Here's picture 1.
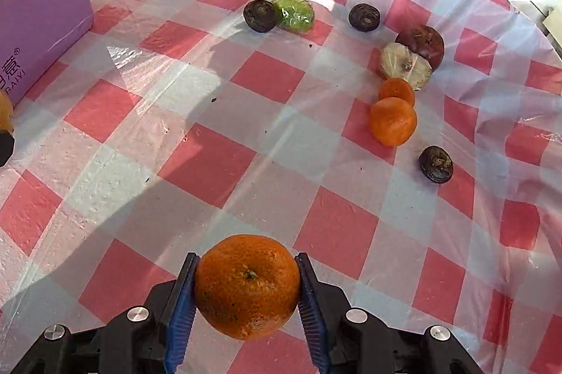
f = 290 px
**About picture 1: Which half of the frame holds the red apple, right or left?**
Right.

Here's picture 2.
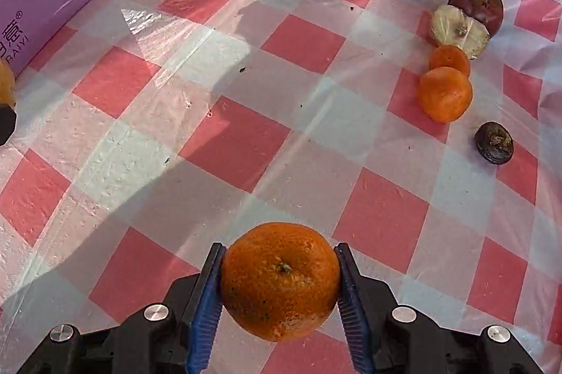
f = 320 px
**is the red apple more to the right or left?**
Right.

